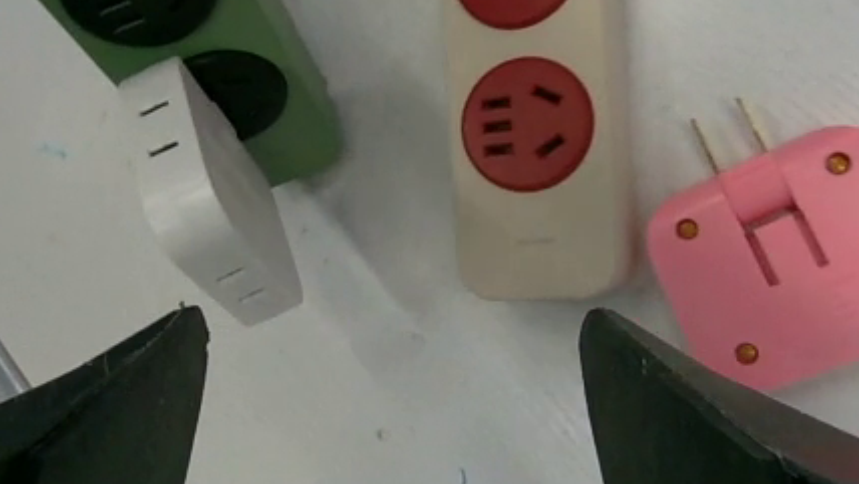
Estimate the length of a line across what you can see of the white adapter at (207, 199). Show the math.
Real size ≈ 6.8 cm
Edges: (143, 71), (266, 317)
Apparent size = √((266 − 143)² + (317 − 71)²) = 275 px
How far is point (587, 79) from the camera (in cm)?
20.8
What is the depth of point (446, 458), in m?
0.26
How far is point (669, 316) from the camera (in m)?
0.23
